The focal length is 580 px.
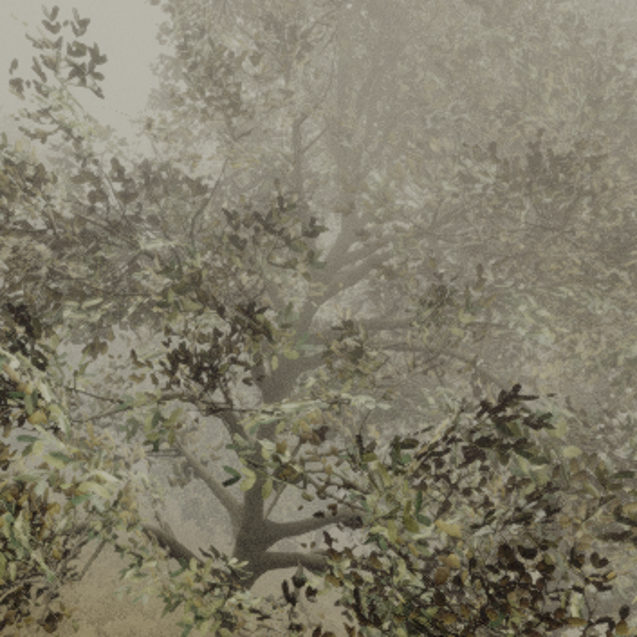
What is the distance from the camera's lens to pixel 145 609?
12.5 m

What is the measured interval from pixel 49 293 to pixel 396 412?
7407 mm

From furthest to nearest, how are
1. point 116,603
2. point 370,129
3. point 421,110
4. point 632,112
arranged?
1. point 116,603
2. point 421,110
3. point 370,129
4. point 632,112

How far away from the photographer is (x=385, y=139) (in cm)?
946

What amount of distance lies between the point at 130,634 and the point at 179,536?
11.2 m

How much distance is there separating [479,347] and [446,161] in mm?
3113

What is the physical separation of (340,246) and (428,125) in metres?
2.32

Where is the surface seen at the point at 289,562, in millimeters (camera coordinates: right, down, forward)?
(-381, 3044, 7500)

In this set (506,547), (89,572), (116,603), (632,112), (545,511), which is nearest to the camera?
(506,547)

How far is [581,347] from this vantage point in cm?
730

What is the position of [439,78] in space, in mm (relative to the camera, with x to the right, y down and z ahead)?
(1851, -3727, 8752)

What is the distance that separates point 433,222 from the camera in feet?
27.5

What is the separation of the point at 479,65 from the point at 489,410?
6.18 metres

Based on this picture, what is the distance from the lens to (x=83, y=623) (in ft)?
35.5

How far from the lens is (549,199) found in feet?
22.8

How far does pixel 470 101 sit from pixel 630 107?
2006mm

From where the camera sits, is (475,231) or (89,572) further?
(89,572)

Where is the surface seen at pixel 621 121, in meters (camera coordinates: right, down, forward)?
(3.90, -2.56, 7.45)

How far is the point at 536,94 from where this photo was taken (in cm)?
731

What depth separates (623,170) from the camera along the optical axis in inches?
267

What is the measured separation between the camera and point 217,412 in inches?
216

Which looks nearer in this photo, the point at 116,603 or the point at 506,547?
the point at 506,547

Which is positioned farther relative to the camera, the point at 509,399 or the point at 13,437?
the point at 13,437
